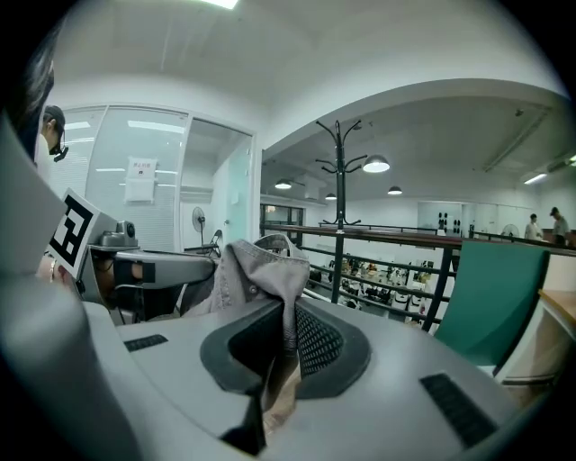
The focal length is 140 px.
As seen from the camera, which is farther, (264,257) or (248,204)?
(248,204)

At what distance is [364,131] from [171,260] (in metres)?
3.89

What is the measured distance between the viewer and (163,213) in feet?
3.76

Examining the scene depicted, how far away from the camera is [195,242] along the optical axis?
12.514ft

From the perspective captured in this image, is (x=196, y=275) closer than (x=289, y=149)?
Yes

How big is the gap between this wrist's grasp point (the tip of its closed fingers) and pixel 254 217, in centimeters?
188.0

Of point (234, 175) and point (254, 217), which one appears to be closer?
point (254, 217)

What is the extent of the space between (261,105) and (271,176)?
3.26 m

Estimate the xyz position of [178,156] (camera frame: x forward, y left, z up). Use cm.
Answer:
(118.1, 125.7, 83.2)

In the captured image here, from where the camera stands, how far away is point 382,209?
16.484 ft

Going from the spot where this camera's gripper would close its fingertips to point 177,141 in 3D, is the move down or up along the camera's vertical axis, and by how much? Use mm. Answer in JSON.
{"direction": "up", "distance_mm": 1064}

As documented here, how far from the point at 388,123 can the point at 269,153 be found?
2664mm

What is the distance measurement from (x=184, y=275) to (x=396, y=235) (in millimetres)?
1120

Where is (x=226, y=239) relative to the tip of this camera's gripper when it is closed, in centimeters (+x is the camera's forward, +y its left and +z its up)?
(251.4, 127.5, -14.4)

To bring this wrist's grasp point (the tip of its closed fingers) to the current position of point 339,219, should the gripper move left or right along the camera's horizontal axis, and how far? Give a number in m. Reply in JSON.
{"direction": "right", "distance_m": 0.323}

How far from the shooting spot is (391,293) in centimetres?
492.0

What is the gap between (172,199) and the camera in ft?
3.93

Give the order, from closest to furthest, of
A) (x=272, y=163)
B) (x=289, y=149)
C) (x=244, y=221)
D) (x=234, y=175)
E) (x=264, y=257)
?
(x=264, y=257) → (x=244, y=221) → (x=234, y=175) → (x=289, y=149) → (x=272, y=163)

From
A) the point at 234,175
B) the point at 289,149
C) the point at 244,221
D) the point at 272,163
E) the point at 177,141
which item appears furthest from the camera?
the point at 272,163

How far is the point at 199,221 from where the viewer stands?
3.77m

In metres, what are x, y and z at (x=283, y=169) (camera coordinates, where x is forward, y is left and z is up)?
(5.084, 0.245, 2.347)

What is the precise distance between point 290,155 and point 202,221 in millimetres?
3541

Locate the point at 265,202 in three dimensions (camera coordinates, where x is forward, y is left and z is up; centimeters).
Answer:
(559.4, 97.9, 114.5)

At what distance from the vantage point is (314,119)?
122.4 centimetres

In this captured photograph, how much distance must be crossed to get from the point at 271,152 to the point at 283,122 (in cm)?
50.8

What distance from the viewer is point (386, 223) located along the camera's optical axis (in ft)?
16.34

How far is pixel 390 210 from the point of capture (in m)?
4.81
